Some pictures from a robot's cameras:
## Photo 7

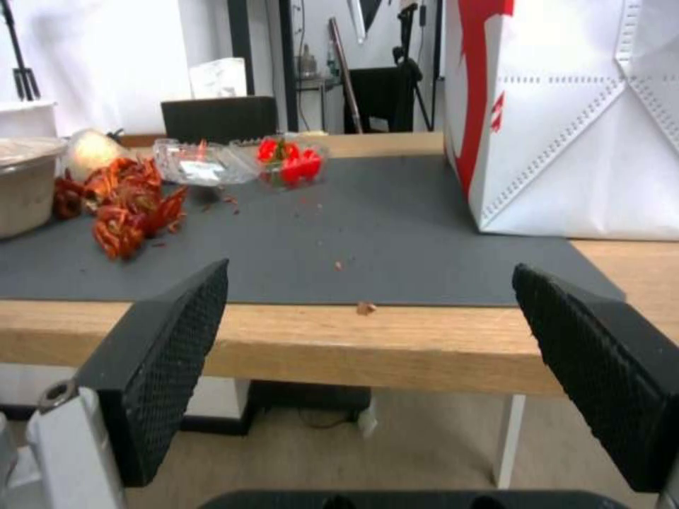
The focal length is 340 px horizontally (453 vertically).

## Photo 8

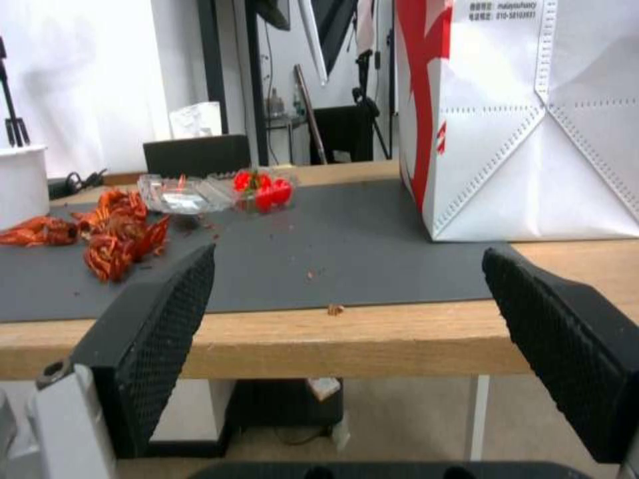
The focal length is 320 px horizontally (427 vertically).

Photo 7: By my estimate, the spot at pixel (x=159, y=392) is eight centimetres from the camera.
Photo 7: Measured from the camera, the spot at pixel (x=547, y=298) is ten centimetres away.
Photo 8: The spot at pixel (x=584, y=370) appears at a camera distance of eight centimetres.
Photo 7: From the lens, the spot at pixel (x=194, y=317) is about nine centimetres away.
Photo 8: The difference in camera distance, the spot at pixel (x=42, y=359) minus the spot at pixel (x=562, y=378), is fifteen centimetres.
